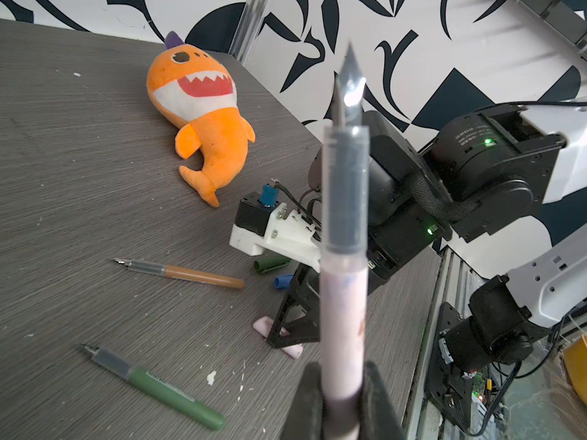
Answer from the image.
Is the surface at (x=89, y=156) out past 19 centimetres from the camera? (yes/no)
Yes.
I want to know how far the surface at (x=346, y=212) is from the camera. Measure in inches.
2.4 inches.
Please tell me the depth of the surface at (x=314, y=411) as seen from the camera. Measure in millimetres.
67 millimetres.
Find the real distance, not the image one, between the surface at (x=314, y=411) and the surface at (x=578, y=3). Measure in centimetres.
70.2 centimetres.
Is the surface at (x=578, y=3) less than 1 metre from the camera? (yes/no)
Yes.
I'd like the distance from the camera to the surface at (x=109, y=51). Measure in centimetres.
52.0 centimetres.
